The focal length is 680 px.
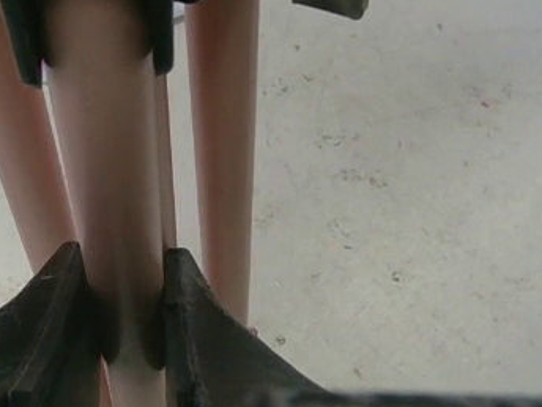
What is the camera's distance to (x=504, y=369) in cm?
38.5

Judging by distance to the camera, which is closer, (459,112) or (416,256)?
(416,256)

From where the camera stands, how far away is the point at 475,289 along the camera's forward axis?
0.408 m

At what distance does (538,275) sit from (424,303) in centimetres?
6.9

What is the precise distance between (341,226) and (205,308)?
12.65 inches

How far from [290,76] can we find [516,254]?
183mm

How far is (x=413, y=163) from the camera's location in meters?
0.452

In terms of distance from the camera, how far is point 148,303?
11.5cm

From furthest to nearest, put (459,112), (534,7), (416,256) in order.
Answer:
(534,7) > (459,112) > (416,256)

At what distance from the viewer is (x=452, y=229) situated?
42.9 cm

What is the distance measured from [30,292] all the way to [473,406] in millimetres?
86

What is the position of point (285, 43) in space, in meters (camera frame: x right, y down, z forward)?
(0.009, -0.116, 0.499)

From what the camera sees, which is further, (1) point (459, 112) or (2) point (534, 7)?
(2) point (534, 7)

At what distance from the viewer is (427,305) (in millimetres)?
400

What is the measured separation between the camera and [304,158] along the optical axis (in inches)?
17.56

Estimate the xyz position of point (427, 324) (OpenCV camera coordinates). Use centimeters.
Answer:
(8.3, 6.5, 39.4)

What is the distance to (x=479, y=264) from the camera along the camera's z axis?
1.368 ft

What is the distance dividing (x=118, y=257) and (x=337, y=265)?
1.010ft

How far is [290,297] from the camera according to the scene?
1.293 feet

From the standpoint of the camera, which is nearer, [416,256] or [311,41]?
[416,256]

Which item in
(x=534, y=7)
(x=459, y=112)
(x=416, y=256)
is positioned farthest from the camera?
(x=534, y=7)

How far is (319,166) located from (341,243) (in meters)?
0.056

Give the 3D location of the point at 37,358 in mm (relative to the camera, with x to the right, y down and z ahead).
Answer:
(-29, 19, 81)
